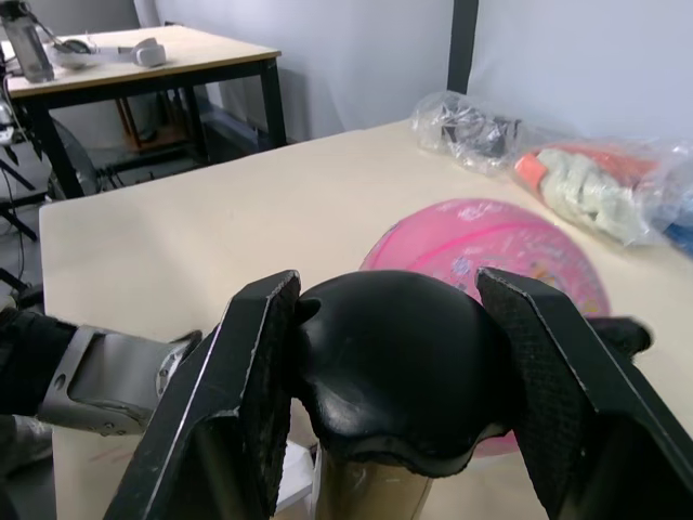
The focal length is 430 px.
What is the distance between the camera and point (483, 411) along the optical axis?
0.225 ft

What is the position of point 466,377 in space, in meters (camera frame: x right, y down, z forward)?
(0.020, 0.020, 0.071)

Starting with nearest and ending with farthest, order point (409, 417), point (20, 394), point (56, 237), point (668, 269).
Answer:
point (409, 417)
point (20, 394)
point (668, 269)
point (56, 237)

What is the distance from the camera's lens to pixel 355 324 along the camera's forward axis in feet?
0.252

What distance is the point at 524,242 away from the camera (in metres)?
0.248

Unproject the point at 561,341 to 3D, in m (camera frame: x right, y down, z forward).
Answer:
(0.033, 0.013, 0.064)

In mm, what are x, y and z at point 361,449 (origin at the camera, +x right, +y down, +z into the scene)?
(2, 30, 65)

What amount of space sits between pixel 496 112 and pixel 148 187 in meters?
0.613

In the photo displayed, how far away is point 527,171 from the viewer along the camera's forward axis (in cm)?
61.8

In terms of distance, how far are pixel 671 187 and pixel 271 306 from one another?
611 millimetres

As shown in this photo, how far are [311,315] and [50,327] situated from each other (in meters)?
0.252

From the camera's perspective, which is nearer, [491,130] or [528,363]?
[528,363]

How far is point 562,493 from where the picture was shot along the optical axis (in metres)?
0.063

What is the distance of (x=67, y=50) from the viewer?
1.285 metres

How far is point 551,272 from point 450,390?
0.660 feet

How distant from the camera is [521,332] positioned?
0.075 m

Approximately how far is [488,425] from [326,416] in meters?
0.027

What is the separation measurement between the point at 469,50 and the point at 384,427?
1.078 meters

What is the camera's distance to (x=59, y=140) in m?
1.259

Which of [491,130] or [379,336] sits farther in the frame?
[491,130]

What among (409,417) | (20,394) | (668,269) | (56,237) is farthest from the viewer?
(56,237)

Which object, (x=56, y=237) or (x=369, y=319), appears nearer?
(x=369, y=319)

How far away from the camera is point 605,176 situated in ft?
1.815
